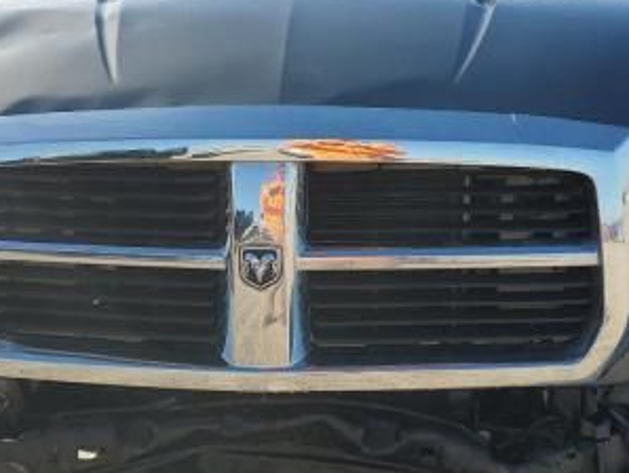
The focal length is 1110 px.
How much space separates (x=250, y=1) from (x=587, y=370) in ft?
3.54

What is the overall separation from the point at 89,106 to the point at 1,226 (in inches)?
10.6

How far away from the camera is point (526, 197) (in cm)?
191

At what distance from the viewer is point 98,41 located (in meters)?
2.21

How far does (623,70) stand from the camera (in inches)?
82.9

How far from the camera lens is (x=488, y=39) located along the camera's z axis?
2187 mm

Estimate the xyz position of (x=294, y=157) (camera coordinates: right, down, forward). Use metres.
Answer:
(-0.03, -0.13, 1.83)

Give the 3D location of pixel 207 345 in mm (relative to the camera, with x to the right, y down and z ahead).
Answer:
(-187, 190, 1940)

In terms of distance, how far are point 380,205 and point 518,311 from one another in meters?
0.31

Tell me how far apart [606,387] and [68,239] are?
1.01m

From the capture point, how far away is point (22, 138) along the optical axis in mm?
1908

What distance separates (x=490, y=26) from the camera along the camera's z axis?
7.45 feet

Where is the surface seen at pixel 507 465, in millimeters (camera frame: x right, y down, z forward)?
(334, 396, 1928)

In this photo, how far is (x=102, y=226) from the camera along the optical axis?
195cm

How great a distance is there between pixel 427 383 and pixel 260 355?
292 mm

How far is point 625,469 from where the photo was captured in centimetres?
201

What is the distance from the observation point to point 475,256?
1.89 metres

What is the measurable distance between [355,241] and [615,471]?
629mm
